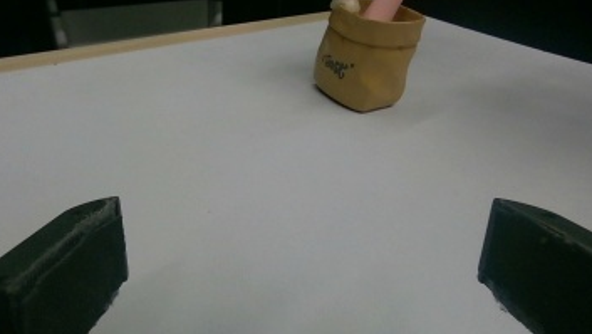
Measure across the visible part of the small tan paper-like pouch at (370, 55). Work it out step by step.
Real span ~ 7.4 cm
Opposite edges: (322, 41), (406, 66)
Apparent span = sqrt((406 - 322)**2 + (66 - 41)**2) = 88 px
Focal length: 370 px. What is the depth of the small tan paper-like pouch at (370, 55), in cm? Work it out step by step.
Depth = focal length * real span / apparent span = 370 * 7.4 / 88 = 31.1 cm
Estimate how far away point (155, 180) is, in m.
0.225
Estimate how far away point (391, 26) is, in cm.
27.4
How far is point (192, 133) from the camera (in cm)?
27.1
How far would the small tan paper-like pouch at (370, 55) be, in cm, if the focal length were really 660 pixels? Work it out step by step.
Depth = focal length * real span / apparent span = 660 * 7.4 / 88 = 55.5 cm
